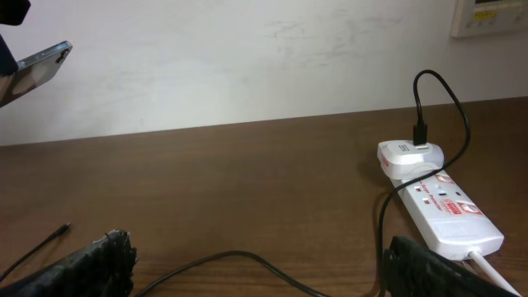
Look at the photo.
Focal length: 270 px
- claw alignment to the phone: 22.3 cm to the left, 3.5 cm up
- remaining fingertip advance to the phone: 20.0 cm
